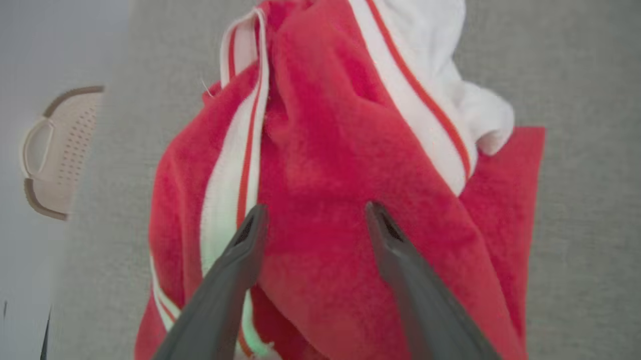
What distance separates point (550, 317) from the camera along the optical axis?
0.436 feet

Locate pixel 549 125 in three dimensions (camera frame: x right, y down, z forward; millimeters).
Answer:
(160, -33, 165)

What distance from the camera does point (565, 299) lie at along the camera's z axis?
134 millimetres

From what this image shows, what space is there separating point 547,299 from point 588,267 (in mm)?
32

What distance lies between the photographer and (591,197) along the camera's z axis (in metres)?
0.147

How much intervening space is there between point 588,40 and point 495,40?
0.079m

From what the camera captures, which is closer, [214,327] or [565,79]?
[214,327]

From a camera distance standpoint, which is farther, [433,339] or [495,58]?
[495,58]

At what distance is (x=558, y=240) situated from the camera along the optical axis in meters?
0.143

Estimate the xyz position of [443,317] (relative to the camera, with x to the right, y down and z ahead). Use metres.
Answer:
(0.030, 0.035, 0.058)

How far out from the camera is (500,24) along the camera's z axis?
200 mm

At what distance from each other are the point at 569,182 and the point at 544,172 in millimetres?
16

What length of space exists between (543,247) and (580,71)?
0.470 ft

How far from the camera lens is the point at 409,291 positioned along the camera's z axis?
69 mm

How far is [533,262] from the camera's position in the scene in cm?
14.1

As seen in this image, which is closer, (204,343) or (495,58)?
(204,343)

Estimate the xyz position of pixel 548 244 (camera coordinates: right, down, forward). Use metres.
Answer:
(0.138, 0.043, 0.143)

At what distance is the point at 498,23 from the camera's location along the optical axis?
20.1 centimetres

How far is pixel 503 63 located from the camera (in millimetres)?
186

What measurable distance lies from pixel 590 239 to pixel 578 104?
0.096 m
